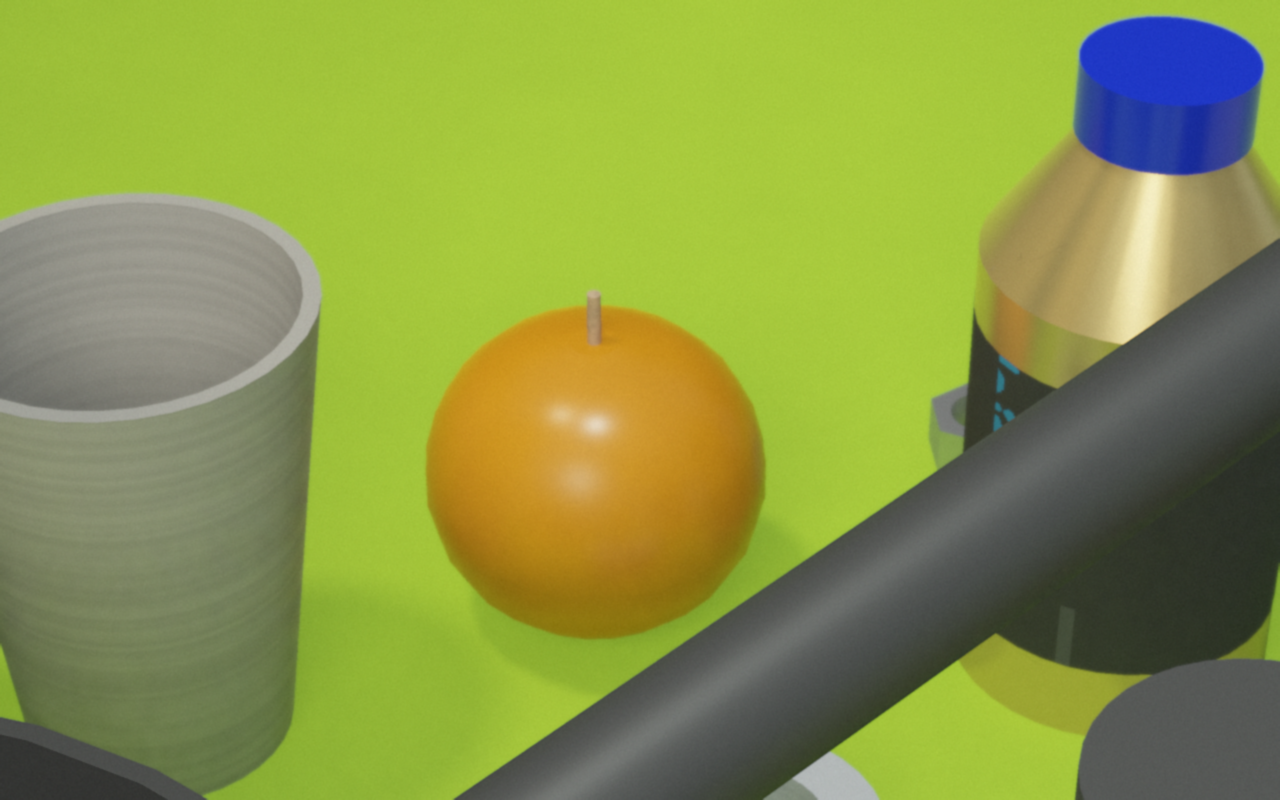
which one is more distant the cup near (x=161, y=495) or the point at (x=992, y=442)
the cup near (x=161, y=495)
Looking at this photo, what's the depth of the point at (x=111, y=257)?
54.2 centimetres
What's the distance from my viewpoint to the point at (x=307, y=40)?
76.7 centimetres
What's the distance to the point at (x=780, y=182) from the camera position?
71.3 centimetres
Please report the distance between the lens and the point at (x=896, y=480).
62.1 centimetres
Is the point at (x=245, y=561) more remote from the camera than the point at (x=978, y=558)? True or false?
true
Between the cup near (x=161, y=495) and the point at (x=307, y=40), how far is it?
28.9 centimetres
